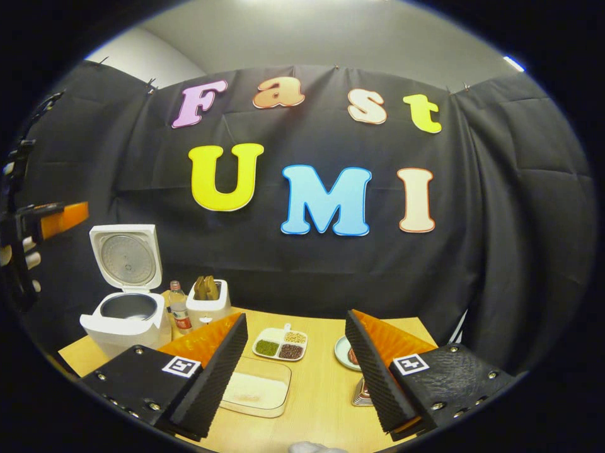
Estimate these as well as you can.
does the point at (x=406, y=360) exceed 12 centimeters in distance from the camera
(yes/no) no
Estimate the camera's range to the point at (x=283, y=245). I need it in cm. It's 78.9 centimeters away.
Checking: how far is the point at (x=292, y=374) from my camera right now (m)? About 0.400 meters.
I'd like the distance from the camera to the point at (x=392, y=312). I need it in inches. 30.3 inches or so.
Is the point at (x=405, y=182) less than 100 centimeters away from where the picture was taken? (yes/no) yes
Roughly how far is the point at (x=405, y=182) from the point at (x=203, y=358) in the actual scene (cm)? I get 87.9 centimeters.
